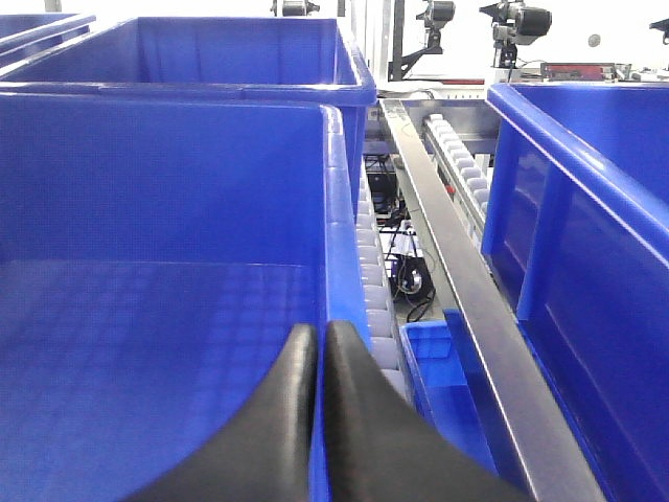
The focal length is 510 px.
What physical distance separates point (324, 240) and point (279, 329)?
0.500 ft

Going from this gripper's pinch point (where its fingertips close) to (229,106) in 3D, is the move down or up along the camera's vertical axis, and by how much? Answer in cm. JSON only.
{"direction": "up", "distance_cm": 13.0}

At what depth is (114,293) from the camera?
0.445 meters

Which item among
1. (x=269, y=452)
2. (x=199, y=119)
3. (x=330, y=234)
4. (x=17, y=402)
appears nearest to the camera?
(x=269, y=452)

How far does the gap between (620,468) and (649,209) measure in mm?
154

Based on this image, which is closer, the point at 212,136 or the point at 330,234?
the point at 330,234

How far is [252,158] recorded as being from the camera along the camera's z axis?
44.0 cm

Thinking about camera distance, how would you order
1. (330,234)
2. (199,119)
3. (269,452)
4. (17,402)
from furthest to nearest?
(199,119) > (17,402) > (330,234) > (269,452)

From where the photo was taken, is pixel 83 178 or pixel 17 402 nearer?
pixel 17 402

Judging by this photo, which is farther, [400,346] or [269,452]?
[400,346]

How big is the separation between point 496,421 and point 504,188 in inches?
8.60

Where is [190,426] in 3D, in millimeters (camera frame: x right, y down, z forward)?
(-83, 124, 326)

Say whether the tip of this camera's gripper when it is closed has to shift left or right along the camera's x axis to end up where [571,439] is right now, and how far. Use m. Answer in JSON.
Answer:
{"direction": "right", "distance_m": 0.134}

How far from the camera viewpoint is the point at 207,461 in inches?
2.61

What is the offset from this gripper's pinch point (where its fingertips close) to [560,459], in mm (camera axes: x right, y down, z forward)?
(125, 92, 155)

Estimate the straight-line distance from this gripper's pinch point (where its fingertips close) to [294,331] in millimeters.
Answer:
15

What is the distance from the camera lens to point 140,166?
0.439 meters

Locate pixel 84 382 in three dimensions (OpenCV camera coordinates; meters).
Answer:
(-0.165, 0.106, 0.358)

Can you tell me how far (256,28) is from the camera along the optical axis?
0.815 m

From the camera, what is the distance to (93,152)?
1.413 feet

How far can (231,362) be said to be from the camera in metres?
0.377

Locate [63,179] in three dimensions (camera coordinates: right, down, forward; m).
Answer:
(-0.221, -0.042, 0.441)

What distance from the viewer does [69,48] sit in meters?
0.601

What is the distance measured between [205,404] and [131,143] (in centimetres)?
22.0

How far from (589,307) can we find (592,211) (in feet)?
0.202

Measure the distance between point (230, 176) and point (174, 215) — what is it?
0.214ft

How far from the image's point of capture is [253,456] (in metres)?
0.067
